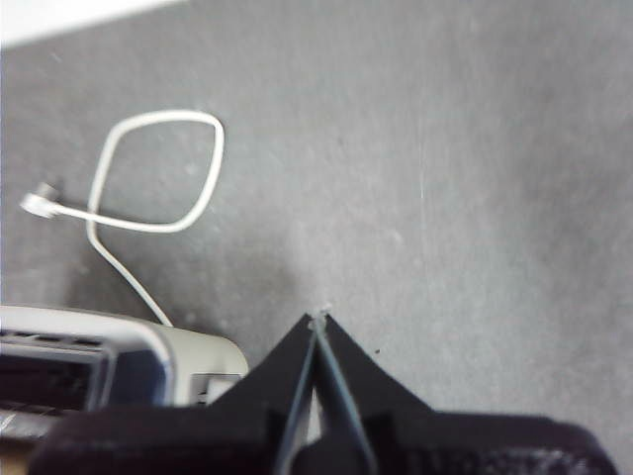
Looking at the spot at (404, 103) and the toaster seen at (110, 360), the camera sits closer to the toaster seen at (110, 360).
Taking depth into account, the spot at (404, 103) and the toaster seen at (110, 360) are 40.6 centimeters apart.
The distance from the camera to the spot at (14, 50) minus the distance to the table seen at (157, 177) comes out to 10.6 centimeters.
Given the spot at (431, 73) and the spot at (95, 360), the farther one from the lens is the spot at (431, 73).
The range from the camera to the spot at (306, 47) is 57.5 centimeters.
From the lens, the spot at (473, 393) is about 42.8 centimeters away.
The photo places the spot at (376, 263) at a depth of 47.9 centimeters.
